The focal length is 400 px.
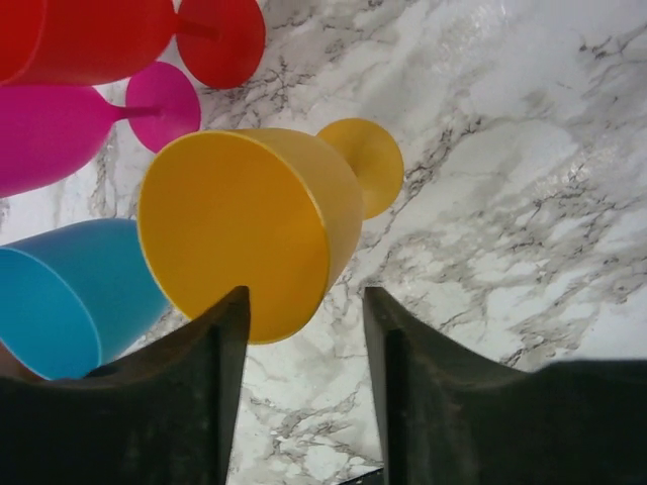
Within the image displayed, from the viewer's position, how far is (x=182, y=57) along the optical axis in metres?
0.30

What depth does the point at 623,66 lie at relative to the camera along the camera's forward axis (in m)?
0.22

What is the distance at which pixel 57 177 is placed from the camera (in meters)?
0.23

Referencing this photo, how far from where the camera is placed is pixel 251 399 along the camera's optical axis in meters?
0.41

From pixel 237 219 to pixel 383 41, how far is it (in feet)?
0.52

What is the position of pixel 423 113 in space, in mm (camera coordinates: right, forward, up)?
(65, 264, 87)

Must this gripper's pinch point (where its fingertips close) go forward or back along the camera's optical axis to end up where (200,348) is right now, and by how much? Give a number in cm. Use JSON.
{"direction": "back", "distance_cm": 5.9}

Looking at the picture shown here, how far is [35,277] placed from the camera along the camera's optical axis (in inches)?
8.92

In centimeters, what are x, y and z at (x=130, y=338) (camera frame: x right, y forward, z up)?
(-10.7, 21.8, -5.2)

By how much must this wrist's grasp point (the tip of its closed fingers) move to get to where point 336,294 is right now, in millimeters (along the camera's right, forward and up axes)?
(16, 184, -24)

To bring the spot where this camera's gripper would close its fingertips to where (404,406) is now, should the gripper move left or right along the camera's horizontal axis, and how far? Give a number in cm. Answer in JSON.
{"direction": "right", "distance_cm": 2.3}

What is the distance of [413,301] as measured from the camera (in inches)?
12.29

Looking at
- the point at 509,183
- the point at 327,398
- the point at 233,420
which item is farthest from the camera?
the point at 327,398

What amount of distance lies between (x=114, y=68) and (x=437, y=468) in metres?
0.21

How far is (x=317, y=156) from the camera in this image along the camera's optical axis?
14.8 cm

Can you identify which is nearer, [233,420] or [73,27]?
[233,420]

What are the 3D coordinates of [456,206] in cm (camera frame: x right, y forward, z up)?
(9.1, 27.7, 2.6)

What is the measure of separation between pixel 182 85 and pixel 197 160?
0.619 feet

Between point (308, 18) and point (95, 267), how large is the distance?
206 mm

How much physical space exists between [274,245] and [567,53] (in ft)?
0.66

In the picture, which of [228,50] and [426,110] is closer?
[426,110]

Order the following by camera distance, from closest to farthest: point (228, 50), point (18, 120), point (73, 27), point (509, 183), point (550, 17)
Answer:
point (73, 27) → point (18, 120) → point (550, 17) → point (509, 183) → point (228, 50)

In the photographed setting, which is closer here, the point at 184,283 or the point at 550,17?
the point at 184,283

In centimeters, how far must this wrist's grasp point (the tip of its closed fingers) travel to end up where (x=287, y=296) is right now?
2.9

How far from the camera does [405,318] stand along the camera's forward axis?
0.11m

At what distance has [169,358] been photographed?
82mm

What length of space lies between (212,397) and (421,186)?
0.22 metres
